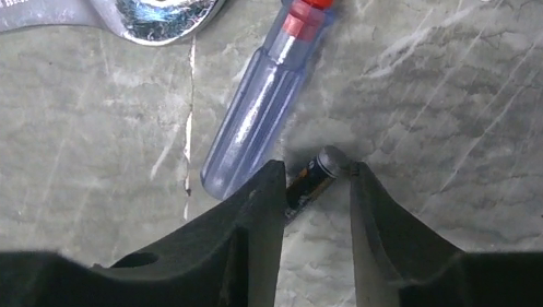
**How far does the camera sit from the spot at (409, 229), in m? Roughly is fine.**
0.09 m

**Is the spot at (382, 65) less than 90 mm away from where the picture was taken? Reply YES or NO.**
NO

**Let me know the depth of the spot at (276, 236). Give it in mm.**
126 mm

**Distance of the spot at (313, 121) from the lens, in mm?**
149 mm

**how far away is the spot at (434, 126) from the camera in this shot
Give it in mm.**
138 mm

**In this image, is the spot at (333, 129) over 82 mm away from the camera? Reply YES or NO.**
YES

